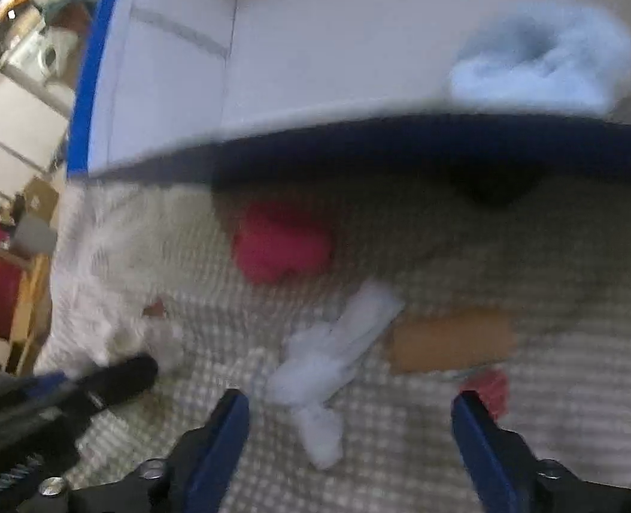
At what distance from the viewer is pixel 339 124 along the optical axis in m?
0.085

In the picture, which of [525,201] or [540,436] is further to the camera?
[525,201]

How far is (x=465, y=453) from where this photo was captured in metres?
0.089

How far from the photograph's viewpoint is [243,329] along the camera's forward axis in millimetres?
176

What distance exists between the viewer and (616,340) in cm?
10.5

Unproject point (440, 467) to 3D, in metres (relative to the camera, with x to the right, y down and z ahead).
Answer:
(0.045, 0.077, 0.113)

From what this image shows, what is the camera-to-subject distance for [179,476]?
0.228ft

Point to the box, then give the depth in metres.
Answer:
[415,133], 0.091 metres

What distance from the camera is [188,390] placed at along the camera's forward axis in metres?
0.172

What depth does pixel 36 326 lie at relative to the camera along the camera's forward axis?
106.0 centimetres

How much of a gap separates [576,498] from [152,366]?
17.0cm

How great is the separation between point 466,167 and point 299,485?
152 millimetres

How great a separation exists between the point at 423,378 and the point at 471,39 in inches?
6.60

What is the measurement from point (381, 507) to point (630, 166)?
0.505 ft

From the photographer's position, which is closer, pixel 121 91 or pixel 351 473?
pixel 351 473

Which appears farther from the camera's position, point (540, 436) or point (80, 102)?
point (80, 102)

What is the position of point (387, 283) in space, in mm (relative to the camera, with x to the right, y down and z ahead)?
(31, 12, 156)

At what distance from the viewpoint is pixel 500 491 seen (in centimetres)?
6.4
